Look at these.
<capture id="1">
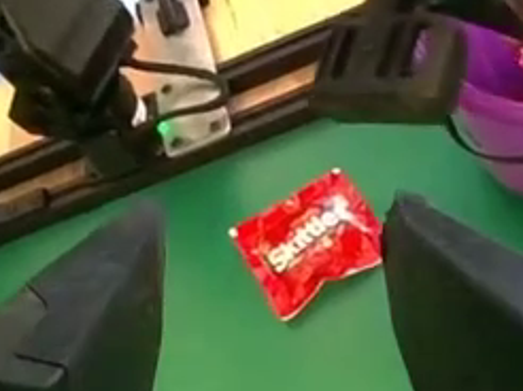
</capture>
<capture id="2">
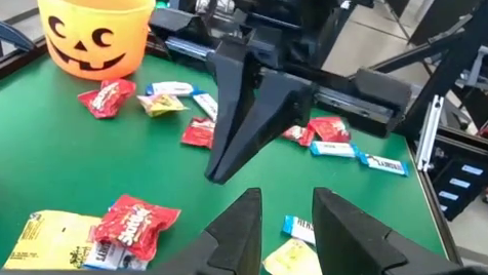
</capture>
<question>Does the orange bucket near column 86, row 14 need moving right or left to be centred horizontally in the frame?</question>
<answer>right</answer>
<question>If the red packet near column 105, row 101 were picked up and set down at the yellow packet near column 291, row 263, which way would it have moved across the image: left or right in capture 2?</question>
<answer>right</answer>
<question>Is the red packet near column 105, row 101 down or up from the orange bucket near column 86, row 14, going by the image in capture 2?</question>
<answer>down</answer>
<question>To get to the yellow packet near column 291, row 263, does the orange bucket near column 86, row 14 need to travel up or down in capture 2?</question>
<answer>down</answer>
